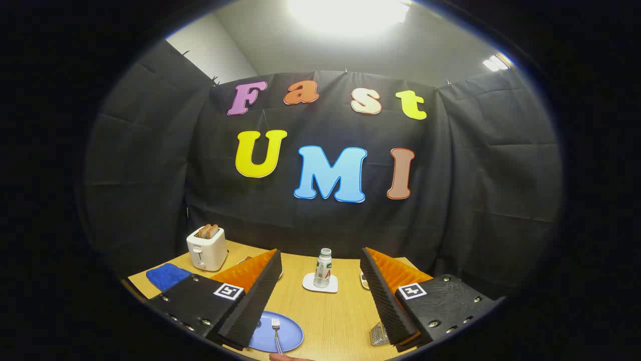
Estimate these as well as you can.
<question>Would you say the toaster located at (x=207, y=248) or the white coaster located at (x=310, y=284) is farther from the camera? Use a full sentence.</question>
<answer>Of the toaster located at (x=207, y=248) and the white coaster located at (x=310, y=284), the camera is farther from the white coaster.</answer>
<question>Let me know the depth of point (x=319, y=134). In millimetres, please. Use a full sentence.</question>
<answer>In this image, the depth of point (x=319, y=134) is roughly 774 mm.</answer>
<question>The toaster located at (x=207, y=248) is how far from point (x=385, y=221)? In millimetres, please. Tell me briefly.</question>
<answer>Straight-line distance, point (x=385, y=221) to the toaster located at (x=207, y=248): 804 mm.</answer>
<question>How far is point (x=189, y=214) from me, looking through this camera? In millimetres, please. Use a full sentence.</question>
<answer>The distance from the camera to point (x=189, y=214) comes out to 822 mm.</answer>
